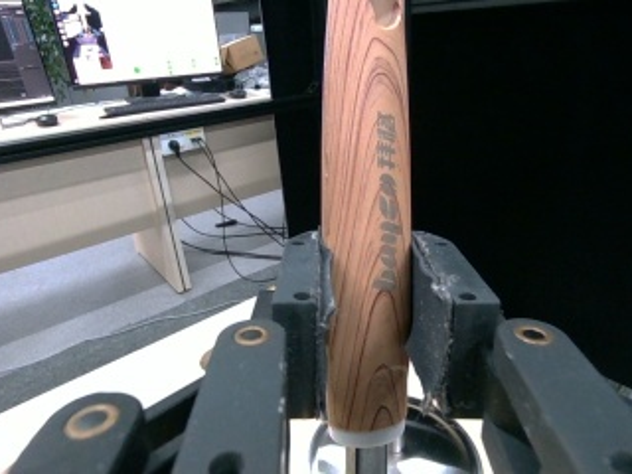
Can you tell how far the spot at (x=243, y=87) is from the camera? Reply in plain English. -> The photo places the spot at (x=243, y=87) at a depth of 1.98 m.
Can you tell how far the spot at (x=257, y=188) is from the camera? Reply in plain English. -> The photo places the spot at (x=257, y=188) at a depth of 1.94 m.
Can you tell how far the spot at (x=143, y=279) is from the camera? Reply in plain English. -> The photo places the spot at (x=143, y=279) at a depth of 2.01 m.
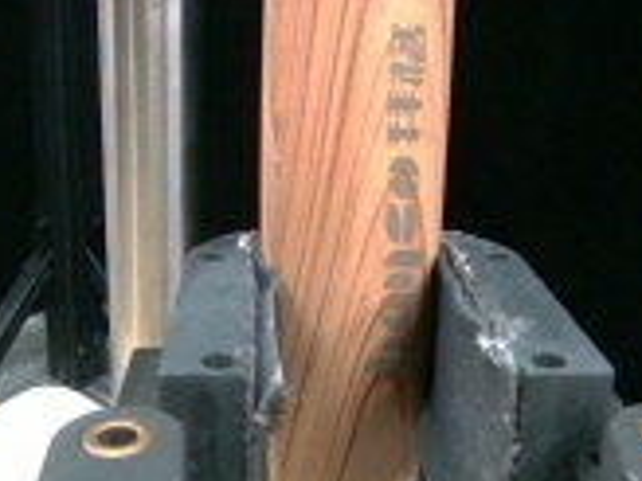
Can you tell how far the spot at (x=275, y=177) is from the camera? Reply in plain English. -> The photo places the spot at (x=275, y=177) at a depth of 0.11 m.
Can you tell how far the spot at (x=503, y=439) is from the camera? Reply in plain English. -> The photo places the spot at (x=503, y=439) at a depth of 0.08 m.
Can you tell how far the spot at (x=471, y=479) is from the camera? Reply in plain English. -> The photo places the spot at (x=471, y=479) at a depth of 0.09 m.
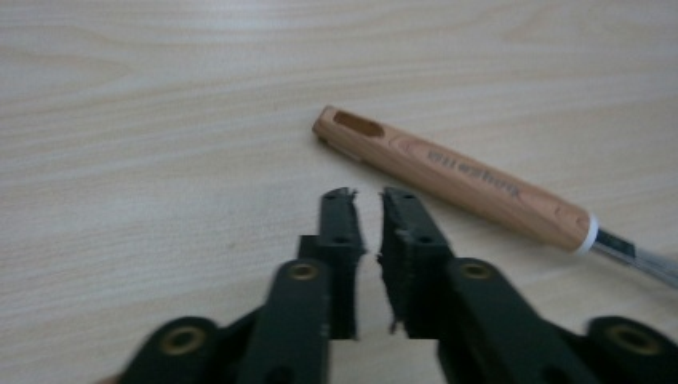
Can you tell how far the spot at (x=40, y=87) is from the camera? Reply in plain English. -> The photo places the spot at (x=40, y=87) at a depth of 0.19 m.
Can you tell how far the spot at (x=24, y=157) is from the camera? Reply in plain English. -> The photo places the spot at (x=24, y=157) at a depth of 0.18 m.
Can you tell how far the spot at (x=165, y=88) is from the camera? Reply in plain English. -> The photo places the spot at (x=165, y=88) at a depth of 0.20 m.
